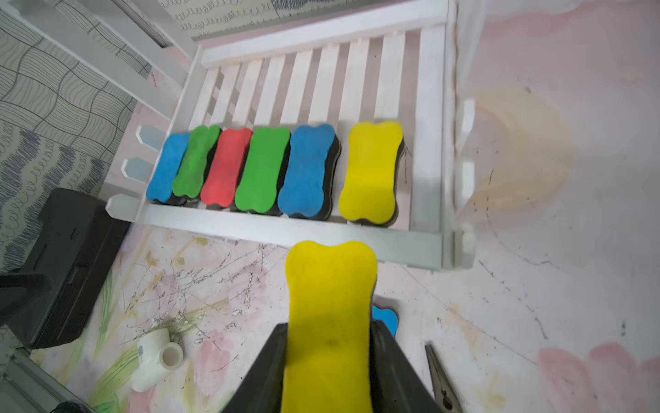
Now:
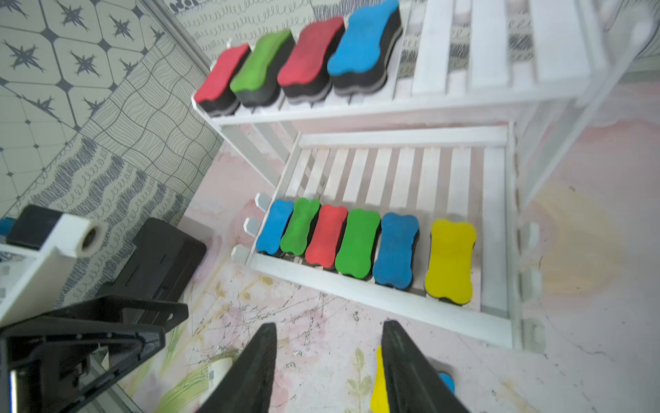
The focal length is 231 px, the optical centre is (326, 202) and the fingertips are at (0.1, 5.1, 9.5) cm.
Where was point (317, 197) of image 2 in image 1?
[223, 123]
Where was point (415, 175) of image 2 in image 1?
[339, 77]
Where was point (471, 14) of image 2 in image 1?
out of view
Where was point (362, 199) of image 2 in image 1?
[276, 119]
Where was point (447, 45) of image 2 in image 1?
out of view
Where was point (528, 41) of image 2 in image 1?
out of view
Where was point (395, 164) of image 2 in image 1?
[316, 69]
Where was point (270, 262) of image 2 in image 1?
[166, 212]
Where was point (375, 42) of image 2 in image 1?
out of view
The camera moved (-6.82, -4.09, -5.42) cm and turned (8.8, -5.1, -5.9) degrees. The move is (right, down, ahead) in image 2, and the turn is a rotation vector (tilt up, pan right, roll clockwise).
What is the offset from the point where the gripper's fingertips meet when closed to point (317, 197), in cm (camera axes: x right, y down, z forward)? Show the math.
Match in image 1: (223, 123)
Lens distortion: small
With the camera's turn undone = (223, 123) rotated by (-8.8, 5.1, 5.9) degrees = (257, 154)
Parallax in x = 257 - 317 = -60 px
Pixels from centre = 257 - 326 = -69 px
Depth = (focal length * move right - pixels from centre * move ahead) / parallax = (231 * (-6.82) - (-69) * (-5.42)) / (-60) = (-1575.42 - 373.98) / (-60) = -1949.4 / (-60) = 32.5 cm
Right of the camera = (x - centre x) * depth / focal length = (317 - 326) * 32.5 / 231 = -1.3 cm
Down from the camera = (y - centre y) * depth / focal length = (197 - 202) * 32.5 / 231 = -0.7 cm
From the fingertips = (right, down, depth) - fingertips = (-1.3, -0.7, 32.5) - (0.1, 5.1, 9.5) = (-1.4, -5.8, 23.0) cm
Would the fingertips close on that exact spot? no
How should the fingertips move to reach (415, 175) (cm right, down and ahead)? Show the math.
Match in image 1: (339, 77)
Lens distortion: small, but non-square pixels can throw off triangulation
Estimated depth: about 28.5 cm
Right of the camera: about 11.0 cm
Down from the camera: about -3.1 cm
From the fingertips = (right, down, depth) - fingertips = (11.0, -3.1, 28.5) - (0.1, 5.1, 9.5) = (10.9, -8.2, 19.0) cm
Would the fingertips close on that exact spot? no
